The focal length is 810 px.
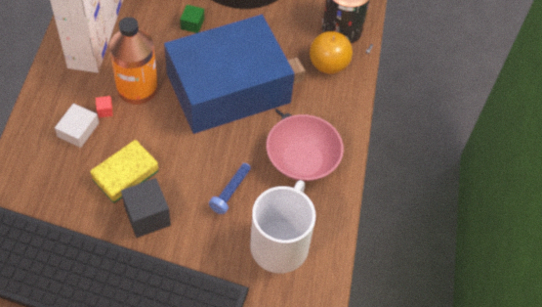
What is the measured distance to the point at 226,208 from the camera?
1.234m

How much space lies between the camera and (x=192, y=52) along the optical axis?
1310 millimetres

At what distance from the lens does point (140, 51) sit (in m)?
1.252

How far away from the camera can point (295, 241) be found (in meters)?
1.122

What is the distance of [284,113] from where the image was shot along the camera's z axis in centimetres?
135.8

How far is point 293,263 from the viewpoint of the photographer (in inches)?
46.68

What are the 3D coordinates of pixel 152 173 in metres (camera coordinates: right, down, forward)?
(-0.188, 0.032, 1.276)

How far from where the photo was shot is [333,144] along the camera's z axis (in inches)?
51.24

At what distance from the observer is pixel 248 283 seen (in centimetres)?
119.5

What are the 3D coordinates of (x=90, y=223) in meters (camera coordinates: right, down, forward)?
(-0.278, 0.108, 1.231)

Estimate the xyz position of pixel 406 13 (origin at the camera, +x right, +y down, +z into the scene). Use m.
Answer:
(0.398, -0.412, 2.381)

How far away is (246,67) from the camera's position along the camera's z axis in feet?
4.261
